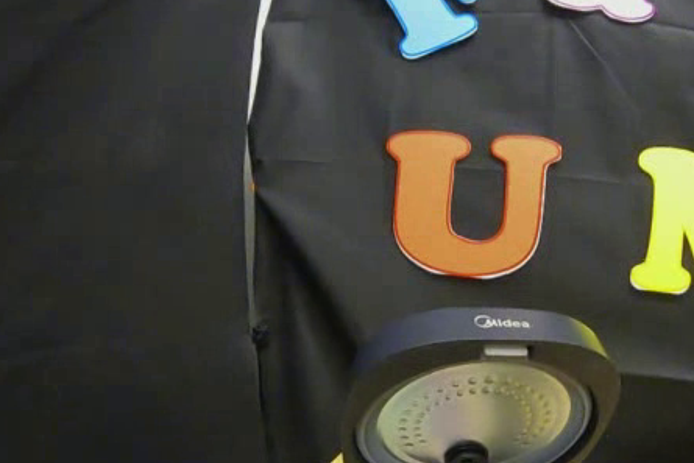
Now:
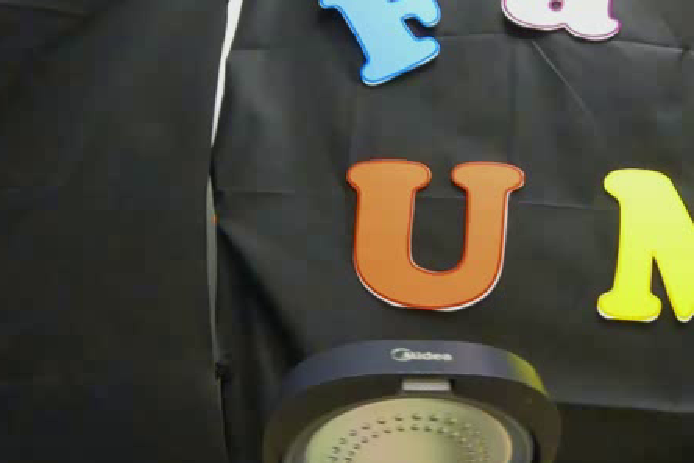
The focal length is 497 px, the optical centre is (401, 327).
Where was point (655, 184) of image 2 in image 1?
[687, 163]
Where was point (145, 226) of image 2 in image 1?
[184, 196]
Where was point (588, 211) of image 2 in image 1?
[623, 186]
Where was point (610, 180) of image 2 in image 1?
[644, 157]
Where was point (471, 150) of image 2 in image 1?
[510, 124]
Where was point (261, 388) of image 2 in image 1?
[299, 354]
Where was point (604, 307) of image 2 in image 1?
[636, 279]
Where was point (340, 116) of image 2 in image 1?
[379, 88]
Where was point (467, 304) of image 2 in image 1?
[504, 273]
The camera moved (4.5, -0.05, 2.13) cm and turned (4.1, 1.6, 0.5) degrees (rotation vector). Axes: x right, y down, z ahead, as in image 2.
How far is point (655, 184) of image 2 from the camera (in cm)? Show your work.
In image 1: (687, 163)
Lens distortion: too large to triangulate
Depth ≈ 75.3 cm
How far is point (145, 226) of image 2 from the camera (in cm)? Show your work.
In image 1: (184, 196)
Lens distortion: too large to triangulate
Depth ≈ 81.9 cm
